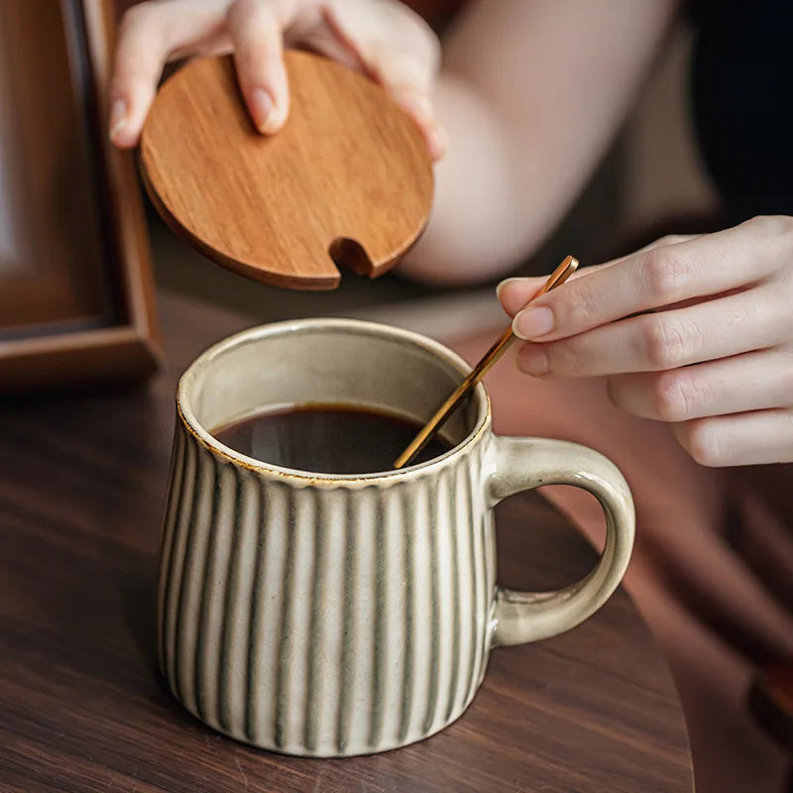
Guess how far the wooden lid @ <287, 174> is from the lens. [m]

The depth is 0.487 m.

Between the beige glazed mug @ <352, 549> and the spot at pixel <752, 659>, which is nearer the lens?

It's the beige glazed mug @ <352, 549>.

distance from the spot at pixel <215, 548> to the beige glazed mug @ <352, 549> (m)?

Best guess: 0.036 m.

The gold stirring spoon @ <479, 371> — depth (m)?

That's 0.410 m.

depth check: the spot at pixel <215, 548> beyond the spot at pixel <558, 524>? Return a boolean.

False

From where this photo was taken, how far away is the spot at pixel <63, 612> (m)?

Depth: 0.451 m.

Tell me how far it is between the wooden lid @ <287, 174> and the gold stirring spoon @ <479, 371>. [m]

~0.115 m

